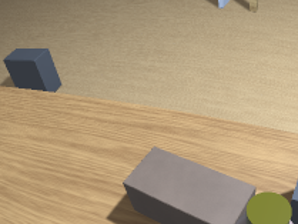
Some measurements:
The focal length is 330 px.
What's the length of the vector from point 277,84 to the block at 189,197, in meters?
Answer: Approximately 1.313 m.
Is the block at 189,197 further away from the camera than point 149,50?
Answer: No.
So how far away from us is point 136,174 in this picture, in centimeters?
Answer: Approximately 31.8 cm.
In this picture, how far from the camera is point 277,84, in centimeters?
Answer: Approximately 145.5 cm.
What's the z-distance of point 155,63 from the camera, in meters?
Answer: Approximately 1.767 m.
